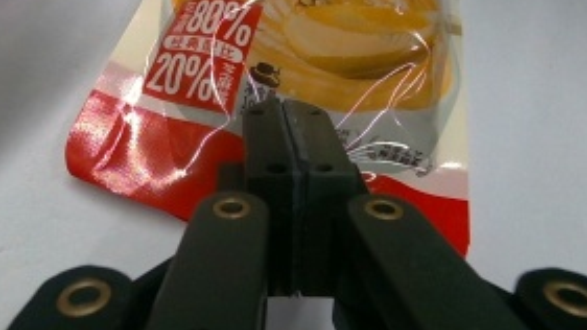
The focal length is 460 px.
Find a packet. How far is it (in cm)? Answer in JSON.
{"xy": [297, 3], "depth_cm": 11.3}
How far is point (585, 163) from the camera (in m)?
0.13
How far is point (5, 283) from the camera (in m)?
0.10
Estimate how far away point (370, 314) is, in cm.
6.7
